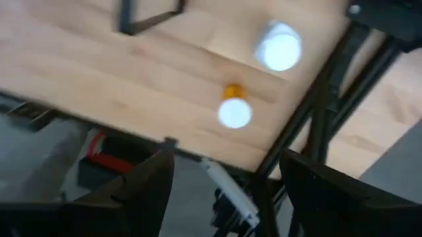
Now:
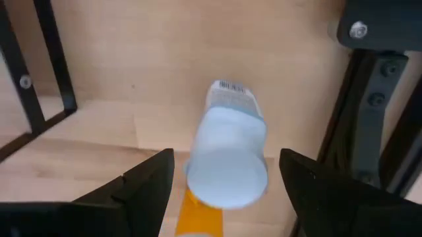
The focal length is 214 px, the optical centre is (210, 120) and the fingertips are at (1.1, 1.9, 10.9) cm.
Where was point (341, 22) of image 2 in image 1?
[349, 3]
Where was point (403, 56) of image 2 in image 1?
[367, 30]
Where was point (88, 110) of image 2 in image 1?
[188, 15]
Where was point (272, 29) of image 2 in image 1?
out of view
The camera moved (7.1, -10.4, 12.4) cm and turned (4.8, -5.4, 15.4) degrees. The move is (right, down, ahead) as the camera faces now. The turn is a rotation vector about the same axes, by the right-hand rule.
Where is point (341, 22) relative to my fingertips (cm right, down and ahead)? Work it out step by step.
Match in image 1: (349, 3)
Lens distortion: small, but the shift is too small to rely on once the turn is undone
Depth by eye ≈ 12.4 cm
Right of the camera ≈ 7.7 cm
Down from the camera ≈ -5.8 cm
From the fingertips = (right, down, depth) − fingertips = (7.7, -5.8, 12.4) − (1.1, 1.9, 10.9) = (6.6, -7.7, 1.5) cm
Would closing now pinch that exact spot? no
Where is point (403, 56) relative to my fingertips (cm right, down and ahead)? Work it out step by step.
Match in image 1: (367, 30)
Lens distortion: too large to triangulate
Depth by eye ≈ 12.9 cm
Right of the camera ≈ 11.8 cm
Down from the camera ≈ -3.9 cm
From the fingertips = (right, down, depth) − fingertips = (11.8, -3.9, 12.9) − (1.1, 1.9, 10.9) = (10.7, -5.8, 2.0) cm
Would closing now pinch that exact spot? no
